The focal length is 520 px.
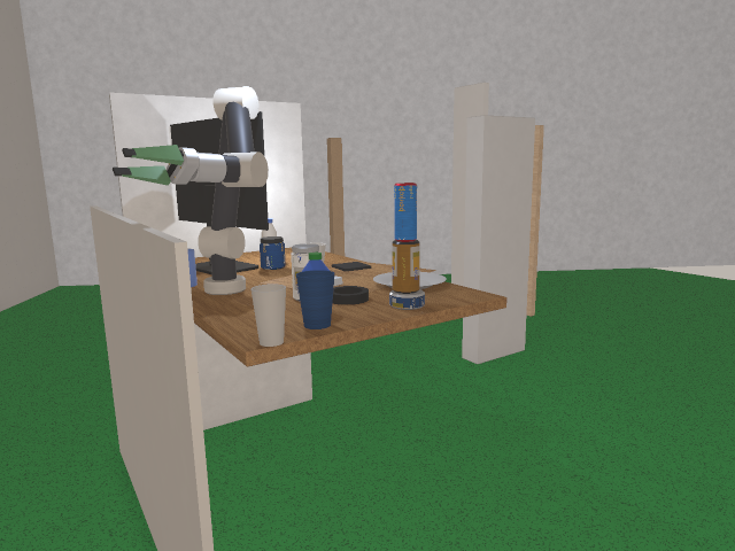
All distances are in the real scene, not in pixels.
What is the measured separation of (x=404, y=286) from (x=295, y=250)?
286 mm

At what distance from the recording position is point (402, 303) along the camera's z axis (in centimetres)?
122.2

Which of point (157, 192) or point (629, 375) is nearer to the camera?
point (157, 192)

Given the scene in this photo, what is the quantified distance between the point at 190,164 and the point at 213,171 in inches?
2.57

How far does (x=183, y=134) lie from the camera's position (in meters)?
1.819

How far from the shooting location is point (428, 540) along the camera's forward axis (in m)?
1.492

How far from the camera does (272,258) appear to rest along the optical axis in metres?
1.728

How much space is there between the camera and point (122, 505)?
1.669 meters

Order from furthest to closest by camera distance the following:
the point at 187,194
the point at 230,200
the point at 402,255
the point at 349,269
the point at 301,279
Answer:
the point at 187,194, the point at 349,269, the point at 230,200, the point at 402,255, the point at 301,279

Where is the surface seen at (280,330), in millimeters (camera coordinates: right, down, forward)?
(-164, 103, 991)

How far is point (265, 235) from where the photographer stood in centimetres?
183.8

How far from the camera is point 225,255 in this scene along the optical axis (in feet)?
4.577

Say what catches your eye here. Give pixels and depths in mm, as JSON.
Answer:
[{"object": "jar", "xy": [272, 253], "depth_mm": 1725}, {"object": "cup", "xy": [316, 297], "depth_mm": 1068}, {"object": "can", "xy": [407, 300], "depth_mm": 1218}]

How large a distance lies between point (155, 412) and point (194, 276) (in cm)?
43.8

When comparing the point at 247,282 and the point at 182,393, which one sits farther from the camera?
the point at 247,282

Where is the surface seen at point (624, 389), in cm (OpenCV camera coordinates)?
(120.3, 53.6, 245.8)

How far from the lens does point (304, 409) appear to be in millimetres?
2316

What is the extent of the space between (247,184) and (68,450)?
1.429m
